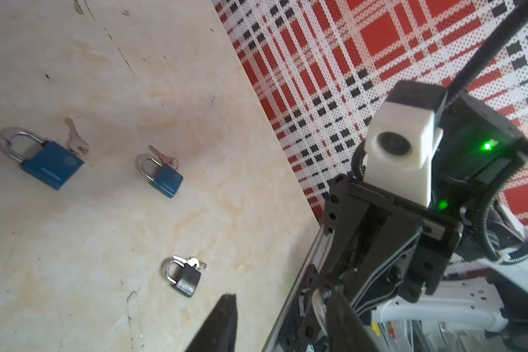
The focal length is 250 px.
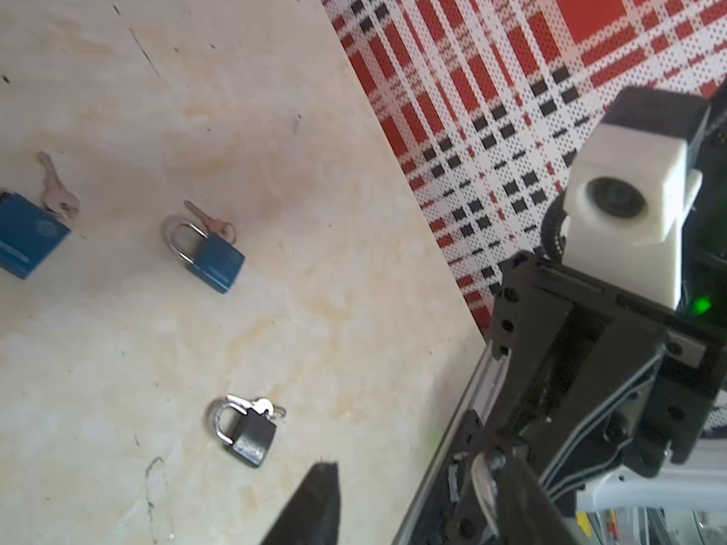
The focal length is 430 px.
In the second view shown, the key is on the left.
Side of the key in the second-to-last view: left.
